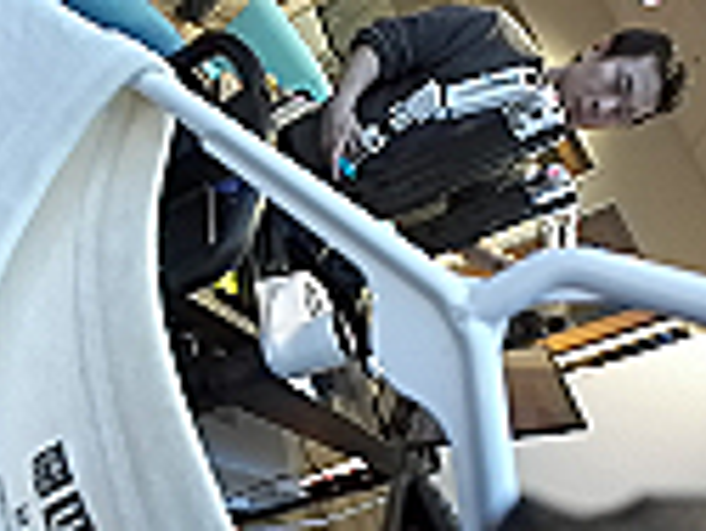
Prompt: How far are the spot at pixel [629, 76] and the spot at pixel [646, 70] from each other?
A: 0.008 m
B: 0.032 m
C: 0.020 m
D: 0.013 m
Response: B

Prompt: is the spot at pixel [511, 42] closer than 0.5 m to the camera
A: No
B: Yes
Response: A

Prompt: Estimate depth: the spot at pixel [573, 81].
A: 0.546 m
B: 1.010 m
Response: B

